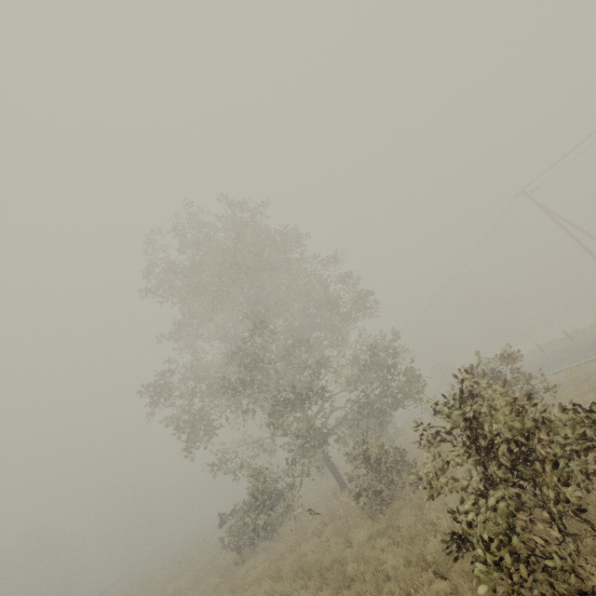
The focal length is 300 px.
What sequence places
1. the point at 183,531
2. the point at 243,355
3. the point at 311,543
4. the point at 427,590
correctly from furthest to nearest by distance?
the point at 183,531 > the point at 243,355 > the point at 311,543 > the point at 427,590

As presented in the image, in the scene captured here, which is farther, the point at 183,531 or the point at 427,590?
the point at 183,531

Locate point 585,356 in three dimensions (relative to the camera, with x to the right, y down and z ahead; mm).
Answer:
(15214, 3082, 15781)

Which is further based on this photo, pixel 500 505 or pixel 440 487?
pixel 440 487

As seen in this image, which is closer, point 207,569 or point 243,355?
point 243,355

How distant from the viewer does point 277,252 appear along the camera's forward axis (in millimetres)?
17984

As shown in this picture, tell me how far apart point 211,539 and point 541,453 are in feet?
105

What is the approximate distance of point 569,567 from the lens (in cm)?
378

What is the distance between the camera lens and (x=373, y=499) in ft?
35.5

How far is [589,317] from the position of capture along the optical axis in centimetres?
3453

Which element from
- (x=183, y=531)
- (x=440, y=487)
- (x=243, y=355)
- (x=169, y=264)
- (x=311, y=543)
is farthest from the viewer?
(x=183, y=531)

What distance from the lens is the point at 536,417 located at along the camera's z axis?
15.9 ft

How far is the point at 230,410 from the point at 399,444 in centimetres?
1138

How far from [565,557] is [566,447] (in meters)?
2.27

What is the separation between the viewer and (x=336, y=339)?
56.5ft

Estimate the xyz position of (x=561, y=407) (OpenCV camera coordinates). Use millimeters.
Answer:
(4014, 1670, 4547)

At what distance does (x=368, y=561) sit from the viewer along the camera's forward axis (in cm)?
848
